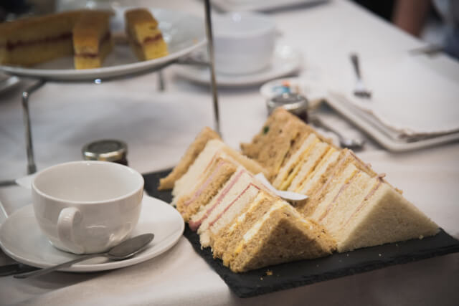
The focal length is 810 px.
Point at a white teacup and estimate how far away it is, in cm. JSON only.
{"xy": [87, 205], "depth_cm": 63.7}
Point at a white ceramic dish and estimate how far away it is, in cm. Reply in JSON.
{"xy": [273, 72], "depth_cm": 108.2}
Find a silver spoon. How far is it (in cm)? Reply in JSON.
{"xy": [112, 254], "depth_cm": 66.5}
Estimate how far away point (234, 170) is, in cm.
74.7
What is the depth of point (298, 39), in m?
1.280
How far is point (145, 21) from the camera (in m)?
0.912
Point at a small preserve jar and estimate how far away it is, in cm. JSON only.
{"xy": [106, 151], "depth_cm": 78.2}
